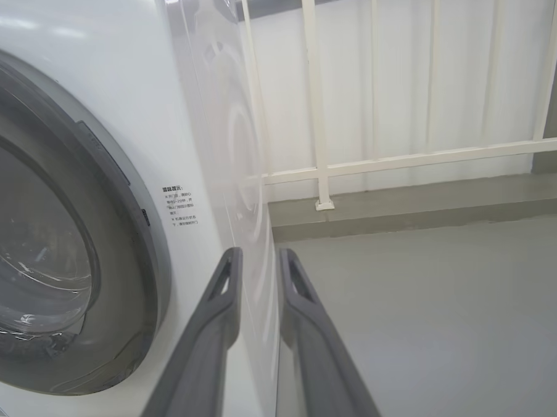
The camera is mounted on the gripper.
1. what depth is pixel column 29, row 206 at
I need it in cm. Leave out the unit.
38
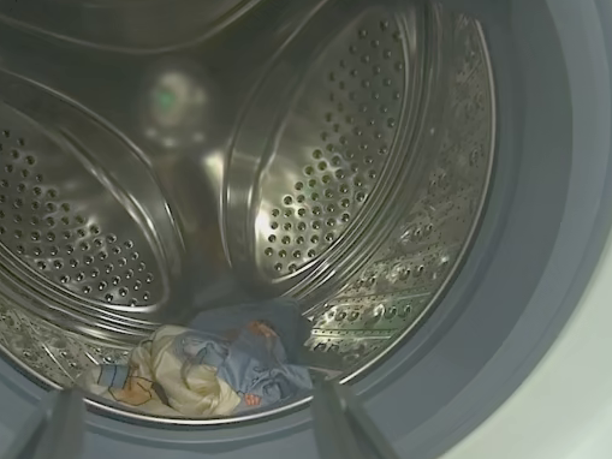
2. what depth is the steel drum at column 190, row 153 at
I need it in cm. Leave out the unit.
57
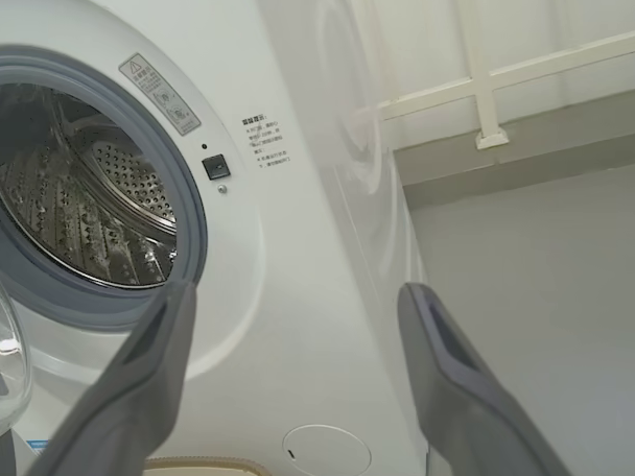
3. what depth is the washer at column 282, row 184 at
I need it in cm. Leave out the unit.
45
